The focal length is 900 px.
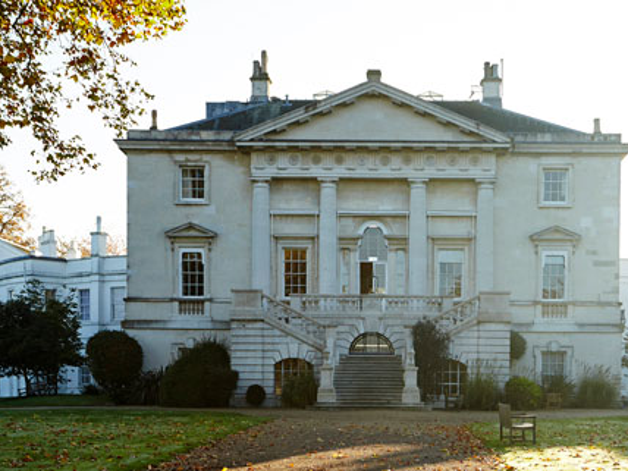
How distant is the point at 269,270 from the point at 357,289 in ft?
11.3

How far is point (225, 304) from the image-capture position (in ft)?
113

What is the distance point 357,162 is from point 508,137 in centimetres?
570

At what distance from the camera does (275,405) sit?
1192 inches

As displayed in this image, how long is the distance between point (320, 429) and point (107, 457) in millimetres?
7051

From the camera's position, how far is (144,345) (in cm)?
3416

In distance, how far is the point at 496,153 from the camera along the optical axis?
33.9m

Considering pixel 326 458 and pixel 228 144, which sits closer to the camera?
pixel 326 458

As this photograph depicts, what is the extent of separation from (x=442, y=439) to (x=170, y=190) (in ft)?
62.3

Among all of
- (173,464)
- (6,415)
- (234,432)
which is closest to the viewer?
(173,464)

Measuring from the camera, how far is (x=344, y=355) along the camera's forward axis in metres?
30.2

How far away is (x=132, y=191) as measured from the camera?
34.7 metres

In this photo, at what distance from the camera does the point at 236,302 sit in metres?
30.5

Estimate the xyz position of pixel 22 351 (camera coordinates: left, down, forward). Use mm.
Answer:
(10623, 4233, 33185)

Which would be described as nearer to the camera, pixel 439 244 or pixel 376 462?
pixel 376 462

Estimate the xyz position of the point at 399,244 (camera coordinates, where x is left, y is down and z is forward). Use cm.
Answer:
(-329, 34, 3436)

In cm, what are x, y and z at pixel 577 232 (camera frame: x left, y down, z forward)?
(-1014, -11, 3439)

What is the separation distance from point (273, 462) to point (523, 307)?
21188mm

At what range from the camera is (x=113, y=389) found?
1248 inches

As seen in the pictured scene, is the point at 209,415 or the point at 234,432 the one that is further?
the point at 209,415

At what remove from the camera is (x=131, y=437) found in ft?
59.3

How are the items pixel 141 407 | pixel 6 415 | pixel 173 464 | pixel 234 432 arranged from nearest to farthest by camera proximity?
pixel 173 464 → pixel 234 432 → pixel 6 415 → pixel 141 407

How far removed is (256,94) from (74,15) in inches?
992
